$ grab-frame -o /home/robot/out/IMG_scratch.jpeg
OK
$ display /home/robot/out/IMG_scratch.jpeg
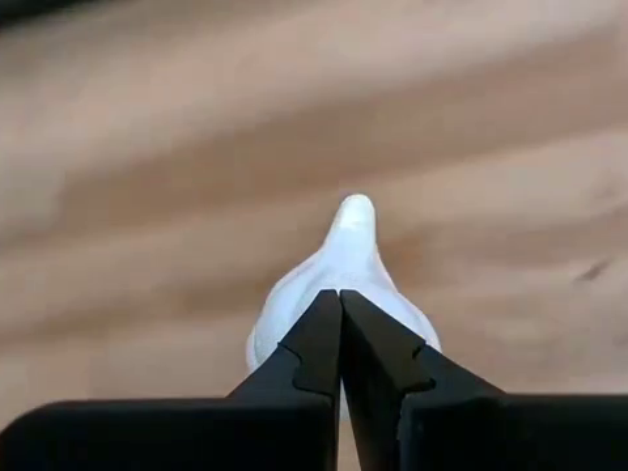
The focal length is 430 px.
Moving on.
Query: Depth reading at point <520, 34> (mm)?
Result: 150 mm
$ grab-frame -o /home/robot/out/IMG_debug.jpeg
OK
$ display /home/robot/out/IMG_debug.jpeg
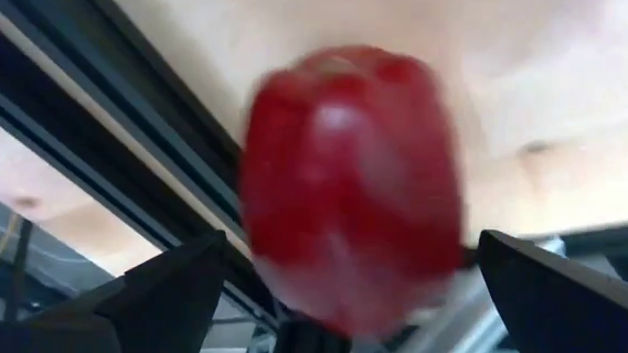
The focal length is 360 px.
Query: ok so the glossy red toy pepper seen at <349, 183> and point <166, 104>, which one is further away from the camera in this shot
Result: point <166, 104>
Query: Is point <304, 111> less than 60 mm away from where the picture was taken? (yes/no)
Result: no
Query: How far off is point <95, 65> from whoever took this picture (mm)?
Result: 121 mm
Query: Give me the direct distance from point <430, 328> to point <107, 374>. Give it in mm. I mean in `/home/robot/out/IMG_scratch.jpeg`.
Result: 137 mm
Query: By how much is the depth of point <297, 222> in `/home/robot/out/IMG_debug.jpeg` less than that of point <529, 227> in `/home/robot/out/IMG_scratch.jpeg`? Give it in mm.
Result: 63 mm
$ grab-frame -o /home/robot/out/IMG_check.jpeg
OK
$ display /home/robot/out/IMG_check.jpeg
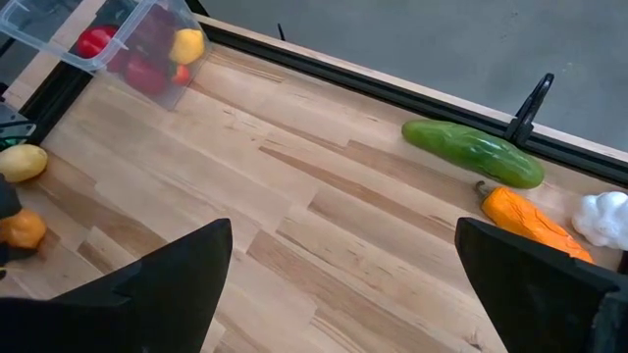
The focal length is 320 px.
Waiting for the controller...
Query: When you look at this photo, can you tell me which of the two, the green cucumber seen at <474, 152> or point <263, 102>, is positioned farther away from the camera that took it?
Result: point <263, 102>
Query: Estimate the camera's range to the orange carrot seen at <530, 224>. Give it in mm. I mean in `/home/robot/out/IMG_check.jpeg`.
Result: 329 mm
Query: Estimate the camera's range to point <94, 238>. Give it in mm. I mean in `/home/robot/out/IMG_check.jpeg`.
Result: 483 mm
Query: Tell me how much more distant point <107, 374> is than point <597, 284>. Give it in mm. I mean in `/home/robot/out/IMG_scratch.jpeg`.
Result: 31 mm
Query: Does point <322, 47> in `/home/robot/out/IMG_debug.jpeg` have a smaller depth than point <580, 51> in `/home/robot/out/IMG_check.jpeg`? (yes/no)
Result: yes
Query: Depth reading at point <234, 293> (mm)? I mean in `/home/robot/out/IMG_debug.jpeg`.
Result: 194 mm
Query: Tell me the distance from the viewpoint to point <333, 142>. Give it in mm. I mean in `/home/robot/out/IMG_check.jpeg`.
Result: 448 mm
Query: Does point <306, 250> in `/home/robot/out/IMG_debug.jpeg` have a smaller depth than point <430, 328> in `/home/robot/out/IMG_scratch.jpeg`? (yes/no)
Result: yes
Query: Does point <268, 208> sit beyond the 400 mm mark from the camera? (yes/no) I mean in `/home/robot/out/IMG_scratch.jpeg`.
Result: no
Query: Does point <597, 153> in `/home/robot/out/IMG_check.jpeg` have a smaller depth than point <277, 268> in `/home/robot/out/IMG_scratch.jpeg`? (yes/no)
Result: no
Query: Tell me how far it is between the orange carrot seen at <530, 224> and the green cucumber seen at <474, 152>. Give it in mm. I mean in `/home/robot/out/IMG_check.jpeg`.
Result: 96 mm
